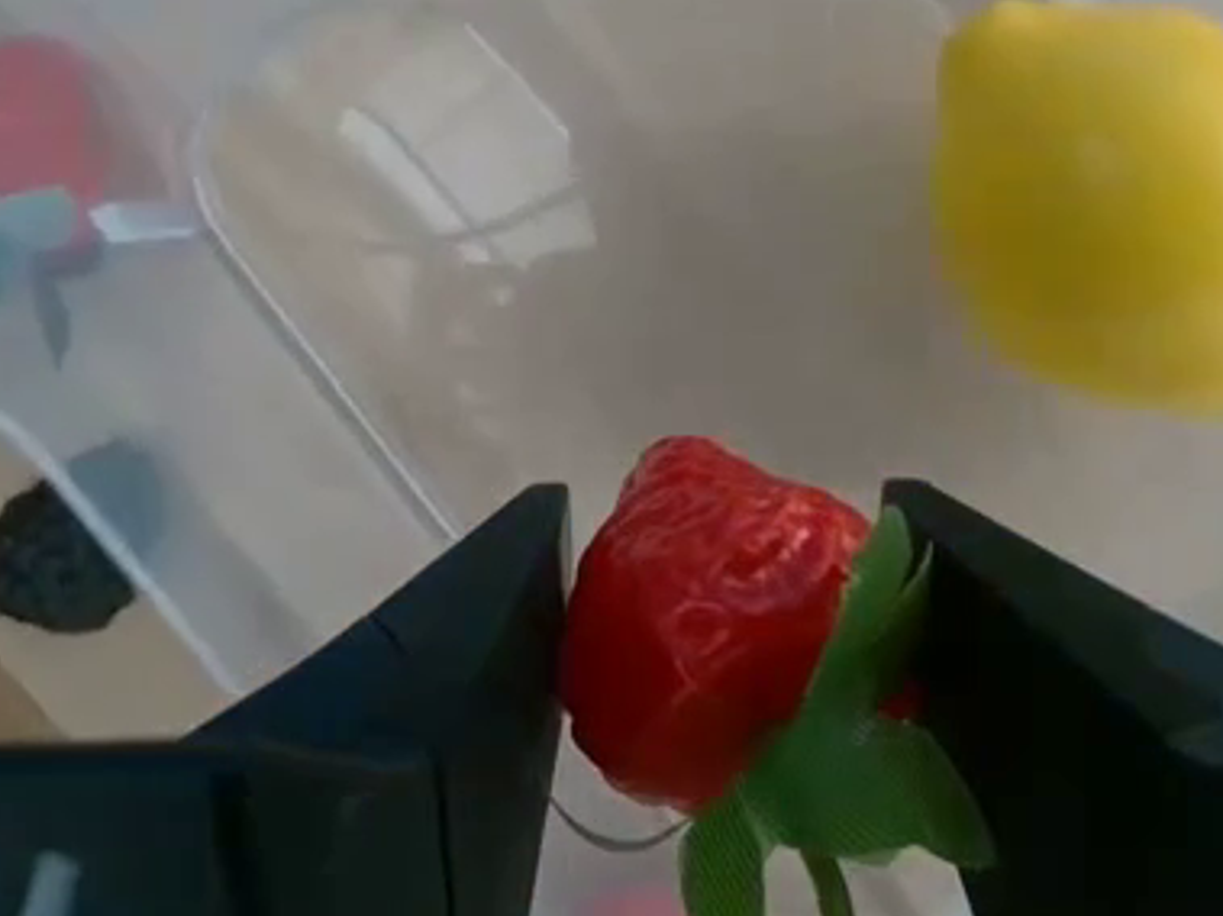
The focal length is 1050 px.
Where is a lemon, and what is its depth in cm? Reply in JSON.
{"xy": [1147, 233], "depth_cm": 11.4}
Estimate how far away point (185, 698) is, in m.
0.169
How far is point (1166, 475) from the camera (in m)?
0.157
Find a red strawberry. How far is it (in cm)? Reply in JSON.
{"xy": [724, 549], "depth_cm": 8.7}
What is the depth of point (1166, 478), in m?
0.157
